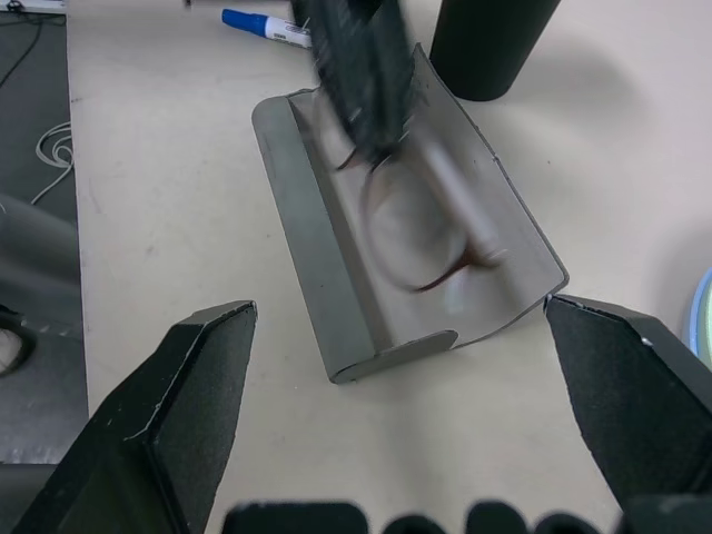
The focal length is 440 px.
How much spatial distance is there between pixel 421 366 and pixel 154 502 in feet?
0.354

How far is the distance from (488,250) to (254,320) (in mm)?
84

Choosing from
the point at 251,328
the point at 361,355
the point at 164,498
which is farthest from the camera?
the point at 361,355

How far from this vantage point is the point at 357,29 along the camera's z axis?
0.124 meters

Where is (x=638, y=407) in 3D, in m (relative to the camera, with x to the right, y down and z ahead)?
(0.046, 0.022, 0.070)

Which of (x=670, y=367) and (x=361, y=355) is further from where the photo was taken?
(x=361, y=355)

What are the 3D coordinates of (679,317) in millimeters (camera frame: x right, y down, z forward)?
(134, 20, 177)

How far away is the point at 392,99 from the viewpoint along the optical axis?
13.2cm

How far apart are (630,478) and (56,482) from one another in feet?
0.278

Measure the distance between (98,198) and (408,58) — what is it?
13.8 cm

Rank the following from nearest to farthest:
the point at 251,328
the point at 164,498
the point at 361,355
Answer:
1. the point at 164,498
2. the point at 251,328
3. the point at 361,355

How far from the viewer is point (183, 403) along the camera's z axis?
6.4 centimetres

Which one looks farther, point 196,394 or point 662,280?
point 662,280

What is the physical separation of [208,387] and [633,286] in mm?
179

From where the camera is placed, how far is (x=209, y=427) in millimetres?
73

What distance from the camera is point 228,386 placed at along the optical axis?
3.33 inches

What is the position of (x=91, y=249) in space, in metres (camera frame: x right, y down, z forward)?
(-0.103, -0.008, 0.173)

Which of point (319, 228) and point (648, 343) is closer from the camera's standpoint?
point (648, 343)

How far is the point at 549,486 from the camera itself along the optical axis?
0.448 ft

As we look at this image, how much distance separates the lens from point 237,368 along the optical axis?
0.303ft

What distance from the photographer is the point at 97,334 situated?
0.157 meters

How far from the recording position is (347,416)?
147mm

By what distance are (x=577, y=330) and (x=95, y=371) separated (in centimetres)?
14.9
